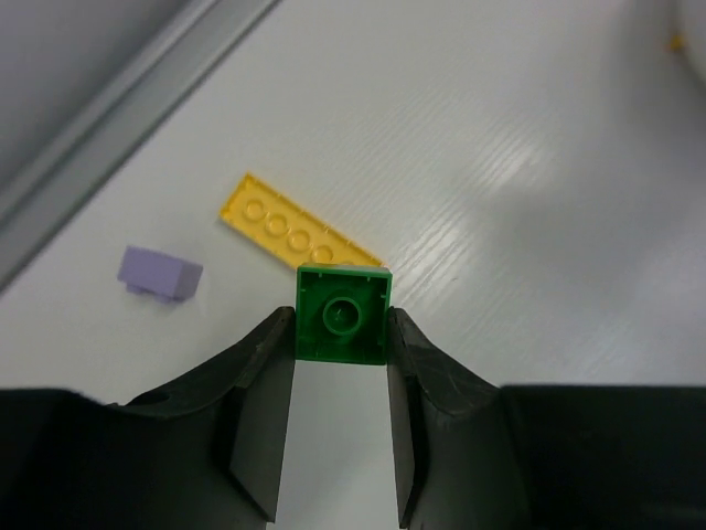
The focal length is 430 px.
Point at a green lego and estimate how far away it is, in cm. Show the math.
Location: (342, 298)
Opposite edges: (341, 362), (344, 265)
Span in the image = sqrt((344 - 341)^2 + (362 - 265)^2) = 97 px
True span ≈ 3.3 cm
Distance = focal length * true span / span in the image = 430 * 3.3 / 97 = 14.6 cm
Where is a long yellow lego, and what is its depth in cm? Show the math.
Location: (256, 210)
Opposite edges: (285, 261), (314, 217)
Span in the image = sqrt((314 - 285)^2 + (261 - 217)^2) = 53 px
True span ≈ 3.0 cm
Distance = focal length * true span / span in the image = 430 * 3.0 / 53 = 24.3 cm
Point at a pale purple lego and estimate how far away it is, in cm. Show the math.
Location: (162, 275)
Opposite edges: (122, 264), (196, 287)
Span in the image = sqrt((196 - 122)^2 + (287 - 264)^2) = 77 px
True span ≈ 4.0 cm
Distance = focal length * true span / span in the image = 430 * 4.0 / 77 = 22.3 cm
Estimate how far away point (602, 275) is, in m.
0.25
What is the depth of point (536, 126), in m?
0.26
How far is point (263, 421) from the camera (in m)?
0.10
